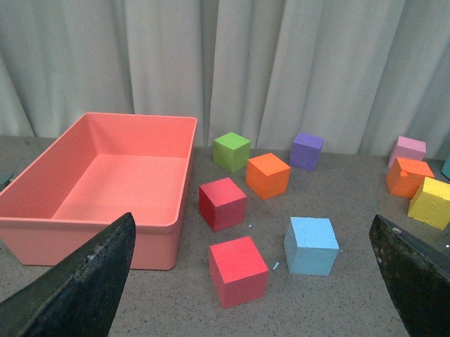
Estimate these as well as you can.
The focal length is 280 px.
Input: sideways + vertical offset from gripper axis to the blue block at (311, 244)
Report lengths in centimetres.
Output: It's 10.9 centimetres to the right and 21.2 centimetres down in the gripper's frame.
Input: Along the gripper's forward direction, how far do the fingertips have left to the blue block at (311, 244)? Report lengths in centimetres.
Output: Estimated 20.6 centimetres.
